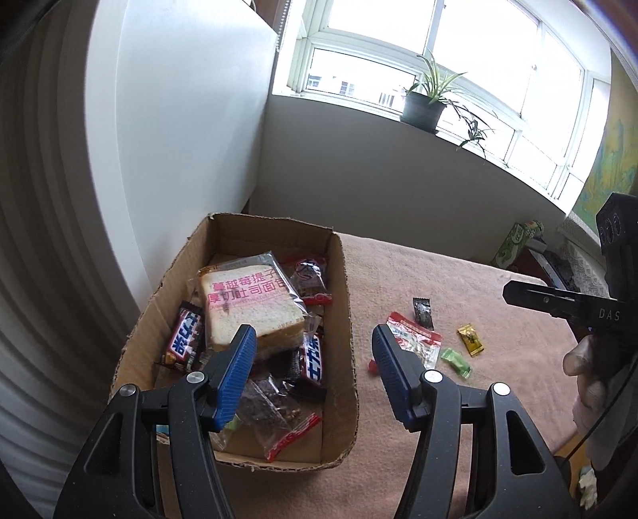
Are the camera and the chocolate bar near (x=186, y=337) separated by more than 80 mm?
Yes

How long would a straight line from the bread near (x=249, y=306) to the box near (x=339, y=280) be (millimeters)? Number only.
98

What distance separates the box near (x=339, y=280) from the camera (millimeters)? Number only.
254

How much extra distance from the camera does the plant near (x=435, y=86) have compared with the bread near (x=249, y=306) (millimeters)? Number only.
364

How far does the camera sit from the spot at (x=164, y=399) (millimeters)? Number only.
64

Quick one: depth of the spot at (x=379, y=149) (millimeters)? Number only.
707

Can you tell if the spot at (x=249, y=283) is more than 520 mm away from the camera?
No

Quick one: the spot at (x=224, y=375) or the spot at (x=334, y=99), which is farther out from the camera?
spot at (x=334, y=99)

